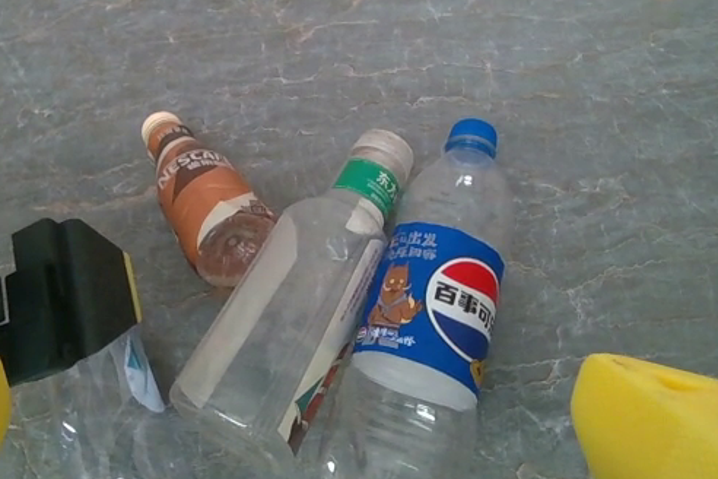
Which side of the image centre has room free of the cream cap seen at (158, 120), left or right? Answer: Right.
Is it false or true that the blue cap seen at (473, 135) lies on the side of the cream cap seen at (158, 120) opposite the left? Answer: True.
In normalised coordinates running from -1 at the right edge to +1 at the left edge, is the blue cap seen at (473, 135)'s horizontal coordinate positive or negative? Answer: Negative.
